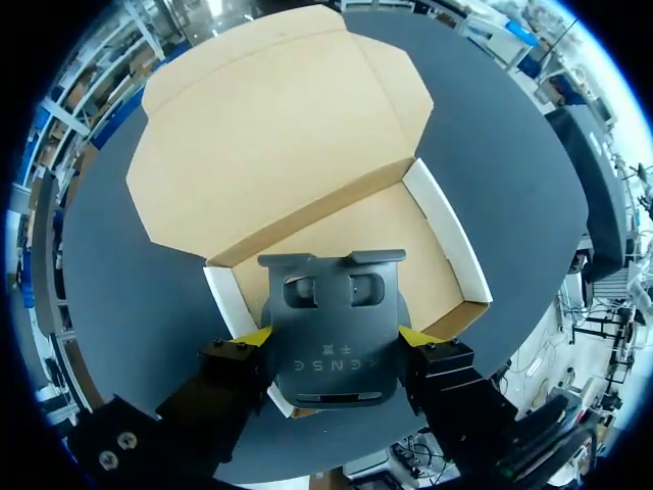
What is the distance between the camera and the dark grey metal phone stand at pixel [332, 352], in mm? No need to be exact. Leave out the unit. 96
I'd like to know the distance between the dark grey metal phone stand at pixel [332, 352] and the spot at pixel [445, 111]. I need it in mm. No need to be exact. Leave out the unit. 305
Estimate the distance that separates the spot at pixel [297, 200] and the spot at pixel [302, 223]. I need it in mm. No need to be exact. Leave out the unit. 30
How much distance separates the camera from the spot at pixel [437, 108], in mm? No need to be exact. Leave out the unit. 216
Find the depth of the spot at pixel [445, 111]. I need it in mm. No need to be exact. Leave out the unit. 216
